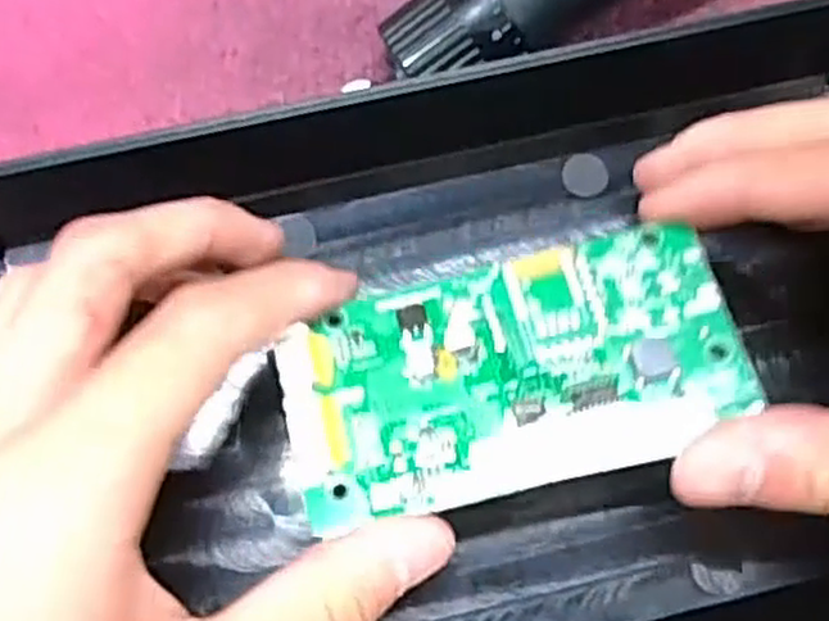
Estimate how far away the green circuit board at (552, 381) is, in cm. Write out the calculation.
Edge pixels: (285, 424), (732, 322)
Real size ≈ 9.7 cm
Apparent size = √((732 − 285)² + (424 − 322)²) = 458 px
Focal length ≈ 930 px
Depth = focal length × real size / apparent size = 930 × 9.7 / 458 = 19.7 cm
